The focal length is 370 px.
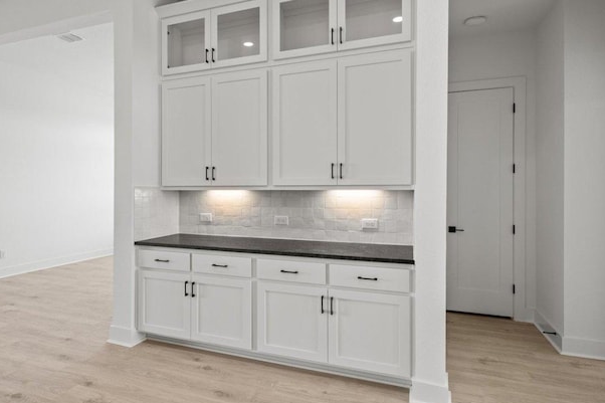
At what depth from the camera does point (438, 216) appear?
223 cm

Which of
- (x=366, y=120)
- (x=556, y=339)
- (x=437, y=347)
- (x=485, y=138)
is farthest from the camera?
(x=485, y=138)

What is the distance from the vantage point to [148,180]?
315 centimetres

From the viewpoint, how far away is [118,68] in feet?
9.92

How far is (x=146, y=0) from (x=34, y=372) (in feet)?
9.78

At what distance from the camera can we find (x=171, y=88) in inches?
126

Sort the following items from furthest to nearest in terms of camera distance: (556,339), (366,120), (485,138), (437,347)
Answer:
(485,138)
(556,339)
(366,120)
(437,347)

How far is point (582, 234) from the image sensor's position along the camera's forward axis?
9.78 ft

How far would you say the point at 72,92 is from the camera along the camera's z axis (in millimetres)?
6246

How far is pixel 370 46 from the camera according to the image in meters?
2.61

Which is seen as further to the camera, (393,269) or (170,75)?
(170,75)

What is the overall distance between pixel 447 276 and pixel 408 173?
193cm

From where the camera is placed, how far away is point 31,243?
5.62 metres

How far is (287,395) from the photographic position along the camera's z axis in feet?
7.69

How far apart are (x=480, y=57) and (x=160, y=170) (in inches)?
132

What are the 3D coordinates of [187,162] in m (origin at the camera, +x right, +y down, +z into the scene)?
(-0.99, -0.34, 3.17)

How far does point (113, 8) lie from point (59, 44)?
6.77ft

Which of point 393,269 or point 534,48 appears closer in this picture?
point 393,269

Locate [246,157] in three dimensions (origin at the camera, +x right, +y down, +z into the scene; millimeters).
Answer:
(-451, -357, 2981)

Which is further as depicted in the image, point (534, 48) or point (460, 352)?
point (534, 48)

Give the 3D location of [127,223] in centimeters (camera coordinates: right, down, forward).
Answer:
(-145, 18, 304)

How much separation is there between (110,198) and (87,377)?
5398mm

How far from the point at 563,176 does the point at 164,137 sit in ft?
10.9
